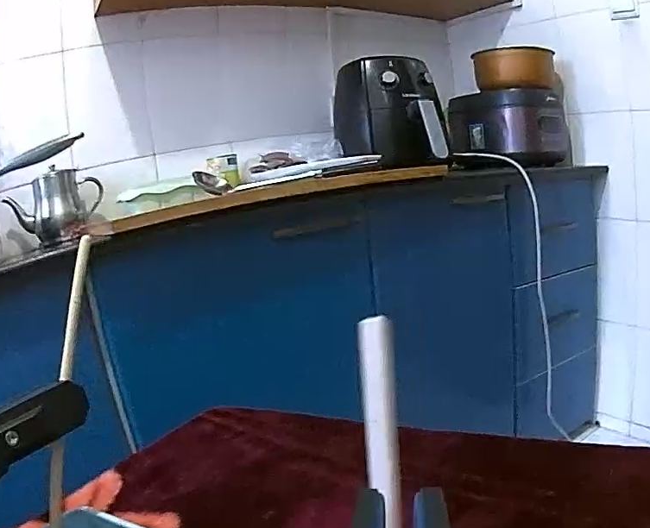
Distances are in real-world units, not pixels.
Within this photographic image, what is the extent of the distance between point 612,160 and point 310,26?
890 millimetres

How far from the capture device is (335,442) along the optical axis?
1.361 ft

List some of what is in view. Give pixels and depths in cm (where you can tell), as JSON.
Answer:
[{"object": "pale grey chopstick-like stick", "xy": [375, 410]}, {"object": "dark red patterned cloth", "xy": [607, 513], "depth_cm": 26.3}, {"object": "wooden chopstick", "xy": [69, 341]}]

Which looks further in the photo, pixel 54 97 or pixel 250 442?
pixel 54 97

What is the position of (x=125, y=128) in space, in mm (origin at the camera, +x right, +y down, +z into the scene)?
(-467, -332, 1158)

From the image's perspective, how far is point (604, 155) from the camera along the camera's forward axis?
1.27 metres

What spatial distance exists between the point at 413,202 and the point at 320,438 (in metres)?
0.62

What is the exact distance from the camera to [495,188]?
42.18 inches

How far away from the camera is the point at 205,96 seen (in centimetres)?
125.0

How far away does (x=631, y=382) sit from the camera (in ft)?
4.26

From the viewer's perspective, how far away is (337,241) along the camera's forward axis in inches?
34.66

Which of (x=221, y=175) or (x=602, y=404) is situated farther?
(x=602, y=404)

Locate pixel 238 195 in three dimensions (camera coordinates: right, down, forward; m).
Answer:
(-0.123, -0.100, 0.748)

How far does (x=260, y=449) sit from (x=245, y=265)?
41.0 cm

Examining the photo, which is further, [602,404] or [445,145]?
[602,404]

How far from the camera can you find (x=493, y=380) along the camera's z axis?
1123 millimetres

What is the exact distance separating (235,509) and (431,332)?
0.72 meters

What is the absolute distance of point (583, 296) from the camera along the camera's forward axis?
1295 mm
